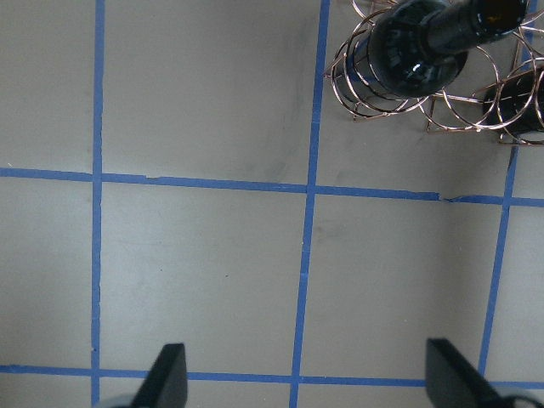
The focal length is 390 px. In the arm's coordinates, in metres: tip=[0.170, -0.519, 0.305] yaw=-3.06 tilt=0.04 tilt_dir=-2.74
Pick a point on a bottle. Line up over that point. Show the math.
Bottle: pixel (414, 51)
Where the gripper would land: (275, 233)
Offset right in the image: about 0.086 m
Offset up in the image: about 0.149 m
Image right, in the arm's axes = (cos(yaw), sin(yaw)) = (cos(-3.06), sin(-3.06)) = (-0.997, -0.082)
Image up, in the arm's axes = (-sin(yaw), cos(yaw)) = (0.082, -0.997)
Move = offset right * image right + offset up * image up = 0.086 * (-0.997, -0.082) + 0.149 * (0.082, -0.997) = (-0.074, -0.156) m
New position = tip + move = (0.170, -0.519) + (-0.074, -0.156) = (0.096, -0.675) m
Length of the move = sqrt((-0.074)^2 + (-0.156)^2) = 0.173 m
Already lined up (within 0.02 m)? 0.173 >= 0.02, so no
